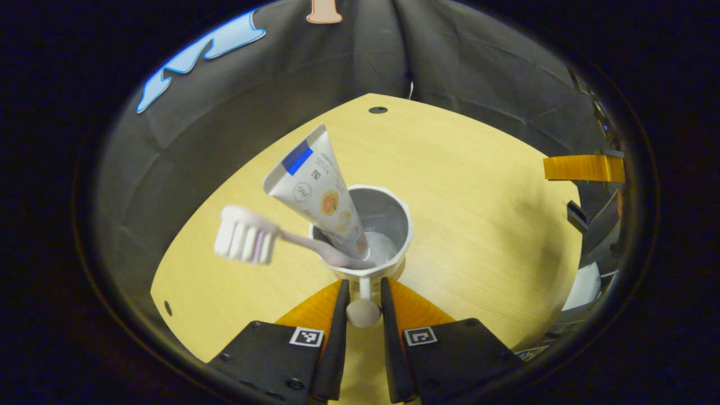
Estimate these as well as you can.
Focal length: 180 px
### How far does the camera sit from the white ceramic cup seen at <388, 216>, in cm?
About 17.1 cm.

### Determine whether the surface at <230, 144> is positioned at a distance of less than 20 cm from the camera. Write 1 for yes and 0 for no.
0

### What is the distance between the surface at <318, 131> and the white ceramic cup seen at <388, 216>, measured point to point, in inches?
They're about 4.5 in apart.

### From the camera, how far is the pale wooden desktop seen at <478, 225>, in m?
I'd say 0.241 m.

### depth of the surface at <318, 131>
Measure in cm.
It's 8.2 cm away.

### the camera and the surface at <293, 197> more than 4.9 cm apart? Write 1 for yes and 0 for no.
1

